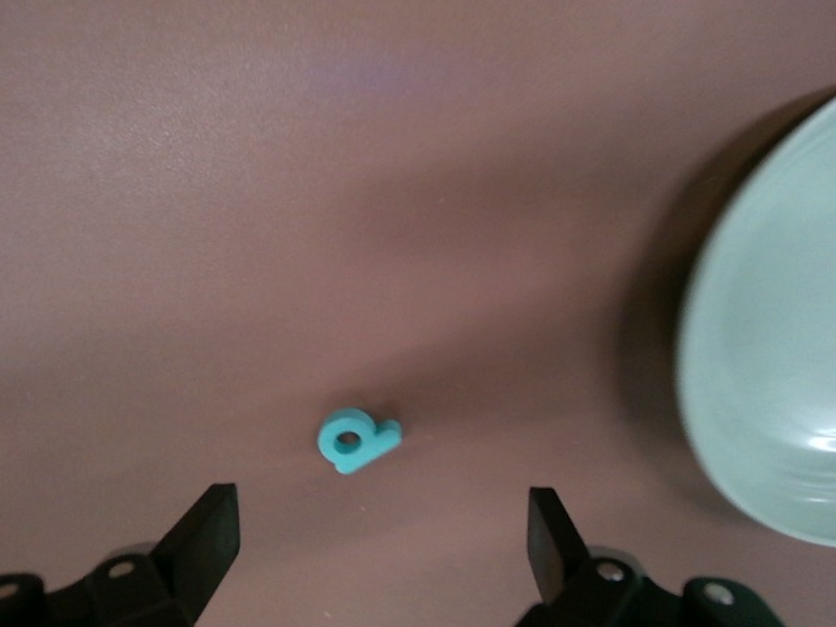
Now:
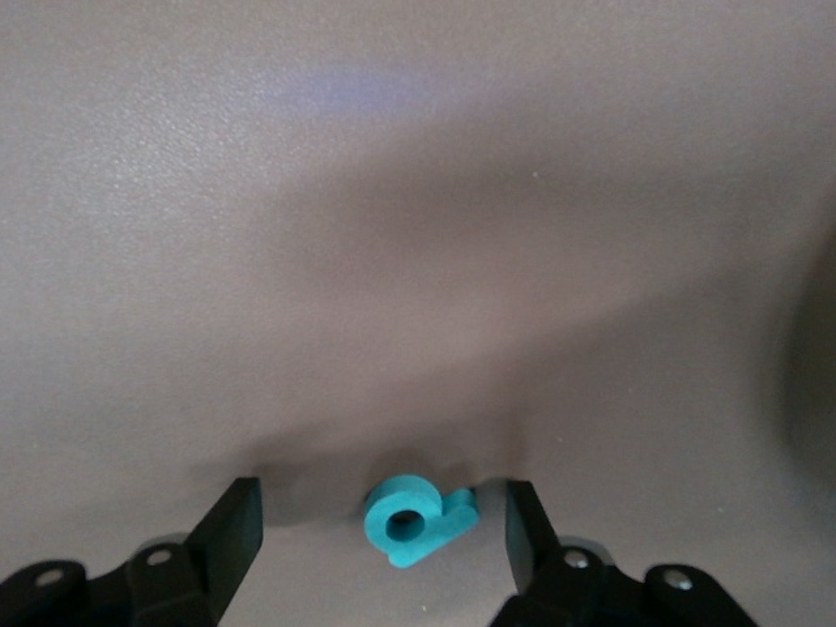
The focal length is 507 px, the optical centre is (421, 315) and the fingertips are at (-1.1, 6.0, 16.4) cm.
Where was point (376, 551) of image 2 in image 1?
[326, 461]
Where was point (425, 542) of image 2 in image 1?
[361, 455]
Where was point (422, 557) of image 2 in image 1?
[360, 466]
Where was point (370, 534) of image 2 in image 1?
[321, 448]
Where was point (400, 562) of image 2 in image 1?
[343, 469]
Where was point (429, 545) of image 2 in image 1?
[364, 457]
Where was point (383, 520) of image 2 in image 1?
[331, 438]
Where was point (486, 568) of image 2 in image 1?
[408, 478]
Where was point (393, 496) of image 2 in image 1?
[339, 421]
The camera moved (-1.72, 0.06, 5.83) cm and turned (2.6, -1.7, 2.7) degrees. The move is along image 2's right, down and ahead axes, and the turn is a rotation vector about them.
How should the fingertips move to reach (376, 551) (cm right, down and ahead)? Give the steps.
Match in image 1: (326, 461)
Lens distortion: small
With the camera's turn undone = (326, 461) rotated by (-2.6, 1.7, -2.7) degrees = (348, 489)
Disparity in y = 489 - 551 = -62 px
Pixels from centre = 489 - 315 = 174 px
Depth = (focal length × move down - pixels from centre × move ahead) / disparity = (507 × 0.06 - 174 × 5.83) / (-62) = (30.42 - 1014.42) / (-62) = -984 / (-62) = 15.9 cm
Right of the camera = (x - centre x) × depth / focal length = (376 - 421) × 15.9 / 507 = -1.4 cm
Down from the camera = (y - centre y) × depth / focal length = (551 - 315) × 15.9 / 507 = 7.4 cm
Offset = (right, down, depth) - fingertips = (-1.4, 7.4, 15.9) - (-1.1, 6.0, 16.4) = (-0.3, 1.4, -0.5) cm
Between the fingers? maybe
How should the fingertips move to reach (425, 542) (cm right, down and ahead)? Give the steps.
Match in image 1: (361, 455)
Lens distortion: small
With the camera's turn undone = (361, 455) rotated by (-2.6, 1.7, -2.7) degrees = (383, 482)
Disparity in y = 482 - 542 = -60 px
Pixels from centre = 482 - 315 = 167 px
Depth = (focal length × move down - pixels from centre × move ahead) / disparity = (507 × 0.06 - 167 × 5.83) / (-60) = (30.42 - 973.61) / (-60) = -943.19 / (-60) = 15.7 cm
Right of the camera = (x - centre x) × depth / focal length = (425 - 421) × 15.7 / 507 = 0.1 cm
Down from the camera = (y - centre y) × depth / focal length = (542 - 315) × 15.7 / 507 = 7.0 cm
Offset = (right, down, depth) - fingertips = (0.1, 7.0, 15.7) - (-1.1, 6.0, 16.4) = (1.2, 1.0, -0.7) cm
Between the fingers? maybe
